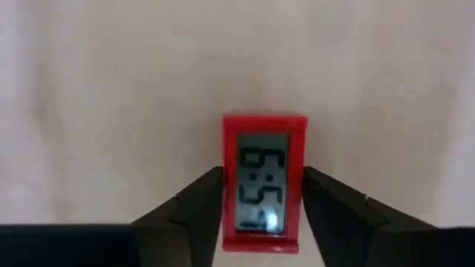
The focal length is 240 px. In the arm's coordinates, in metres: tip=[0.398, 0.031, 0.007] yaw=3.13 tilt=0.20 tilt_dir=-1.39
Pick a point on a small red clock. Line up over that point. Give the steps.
Small red clock: at (264, 179)
Going straight down, the gripper lands at: (261, 175)
Gap right in the picture ≈ 0.001 m
Gap up in the picture ≈ 0.001 m
Picture right, in the arm's axes = (cos(yaw), sin(yaw)) = (cos(3.13), sin(3.13)) = (-1.000, 0.012)
Picture up, in the arm's axes = (-sin(yaw), cos(yaw)) = (-0.012, -1.000)
Move = gap right × picture right + gap up × picture up = 0.001 × (-1.000, 0.012) + 0.001 × (-0.012, -1.000) = (-0.001, -0.001) m
Goal = tip + move = (0.398, 0.031) + (-0.001, -0.001) = (0.397, 0.030) m
Distance to move = √((-0.001)² + (-0.001)²) = 0.001 m
Lined up already (within 0.02 m)? 0.001 < 0.02, so yes
